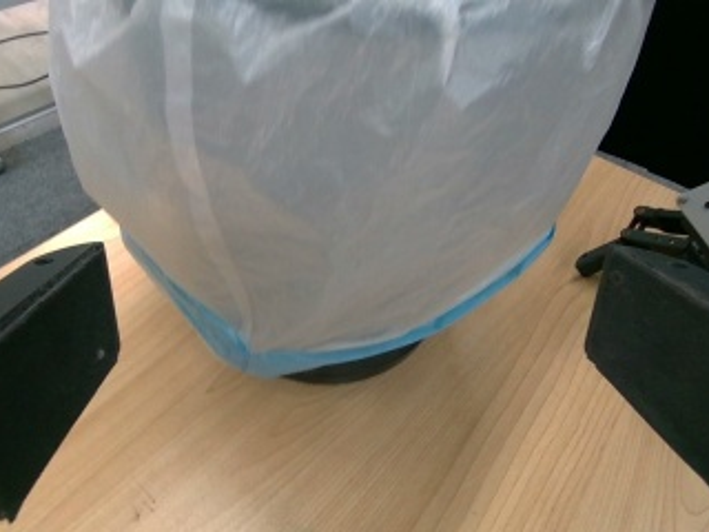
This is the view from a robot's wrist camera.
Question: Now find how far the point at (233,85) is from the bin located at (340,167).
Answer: Approx. 3.7cm

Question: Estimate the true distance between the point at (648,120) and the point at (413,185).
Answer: Approx. 134.4cm

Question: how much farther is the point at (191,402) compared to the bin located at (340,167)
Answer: Approx. 19.0cm

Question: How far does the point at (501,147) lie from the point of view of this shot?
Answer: Approx. 15.1cm

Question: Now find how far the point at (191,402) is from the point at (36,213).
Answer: Approx. 123.3cm

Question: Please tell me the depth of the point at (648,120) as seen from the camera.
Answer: Approx. 123.9cm

